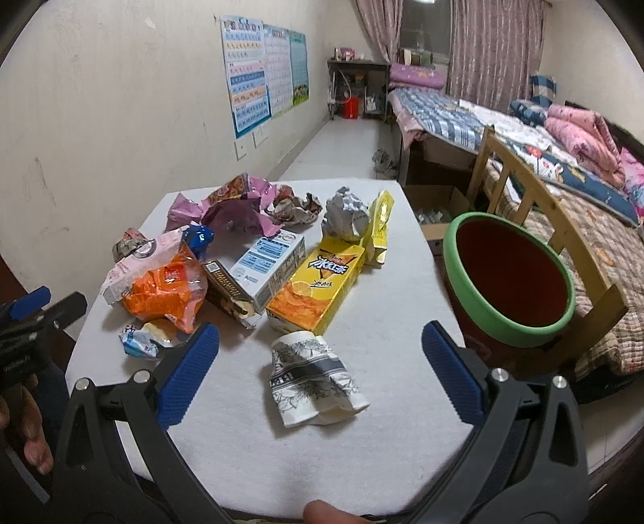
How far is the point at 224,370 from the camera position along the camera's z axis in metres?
0.225

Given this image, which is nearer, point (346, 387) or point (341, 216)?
point (346, 387)

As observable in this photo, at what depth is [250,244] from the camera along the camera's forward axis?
0.369 metres

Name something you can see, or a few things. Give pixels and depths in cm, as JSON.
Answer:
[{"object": "cardboard box", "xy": [435, 210], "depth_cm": 93.3}, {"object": "white table", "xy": [250, 443], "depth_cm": 17.0}, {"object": "crushed paper cup", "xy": [314, 379], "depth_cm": 18.5}, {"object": "yellow juice carton", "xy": [318, 282], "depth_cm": 26.3}, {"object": "white-blue carton", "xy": [270, 262], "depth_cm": 28.6}]

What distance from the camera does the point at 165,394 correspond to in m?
0.059

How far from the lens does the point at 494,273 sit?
15.95 inches

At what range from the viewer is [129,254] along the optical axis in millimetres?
274

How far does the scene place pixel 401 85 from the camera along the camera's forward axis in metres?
2.023

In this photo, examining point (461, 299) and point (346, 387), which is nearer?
point (346, 387)

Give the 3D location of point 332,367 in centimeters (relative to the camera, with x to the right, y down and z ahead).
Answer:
(1.0, 9.1, 18.3)

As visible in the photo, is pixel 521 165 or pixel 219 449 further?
pixel 521 165

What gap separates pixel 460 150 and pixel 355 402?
3.083 feet

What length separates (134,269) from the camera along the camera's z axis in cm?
25.0

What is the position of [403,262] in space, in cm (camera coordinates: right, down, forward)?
(11.6, 1.3, 32.9)

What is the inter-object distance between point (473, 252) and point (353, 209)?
27.6 centimetres

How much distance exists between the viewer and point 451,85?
2.143m

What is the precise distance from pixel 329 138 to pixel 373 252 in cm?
203.5

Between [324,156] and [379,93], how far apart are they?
57.82 inches
